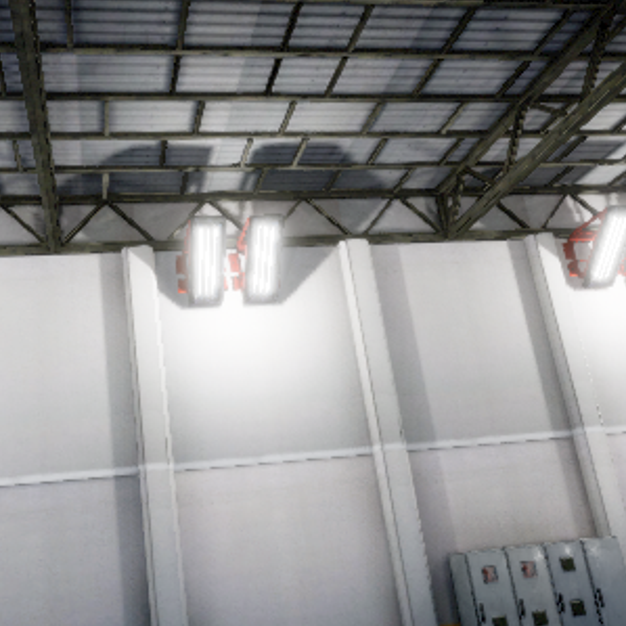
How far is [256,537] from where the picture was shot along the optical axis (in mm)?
10792

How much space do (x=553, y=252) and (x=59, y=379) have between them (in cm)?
981

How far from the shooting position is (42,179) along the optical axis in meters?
9.22

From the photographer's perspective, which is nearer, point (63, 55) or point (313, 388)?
point (63, 55)

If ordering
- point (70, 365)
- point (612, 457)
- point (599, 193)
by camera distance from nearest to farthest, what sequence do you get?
1. point (70, 365)
2. point (612, 457)
3. point (599, 193)

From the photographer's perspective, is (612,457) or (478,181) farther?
(478,181)

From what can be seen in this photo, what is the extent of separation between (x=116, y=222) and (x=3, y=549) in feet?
19.7

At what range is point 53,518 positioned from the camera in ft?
32.5

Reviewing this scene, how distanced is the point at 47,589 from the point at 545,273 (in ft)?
35.5

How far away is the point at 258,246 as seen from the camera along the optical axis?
11.7 meters

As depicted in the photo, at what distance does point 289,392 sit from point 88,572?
179 inches

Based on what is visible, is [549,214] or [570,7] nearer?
[570,7]

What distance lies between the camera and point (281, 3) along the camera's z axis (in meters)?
8.82

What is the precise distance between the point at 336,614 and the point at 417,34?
879 cm

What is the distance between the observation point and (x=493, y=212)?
47.9 ft

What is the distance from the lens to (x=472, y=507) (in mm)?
12131

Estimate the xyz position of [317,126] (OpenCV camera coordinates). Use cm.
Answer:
(-3, -302, 1148)

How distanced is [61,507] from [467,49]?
30.1 feet

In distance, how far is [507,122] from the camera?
40.0 ft

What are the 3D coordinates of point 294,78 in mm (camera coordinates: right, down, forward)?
(-363, -3390, 10220)

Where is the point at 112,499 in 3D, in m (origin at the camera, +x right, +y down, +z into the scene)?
(-3.28, 3.03, 10.28)

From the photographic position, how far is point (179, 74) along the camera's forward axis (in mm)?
9592

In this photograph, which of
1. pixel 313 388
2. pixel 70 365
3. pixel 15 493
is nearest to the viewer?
pixel 15 493
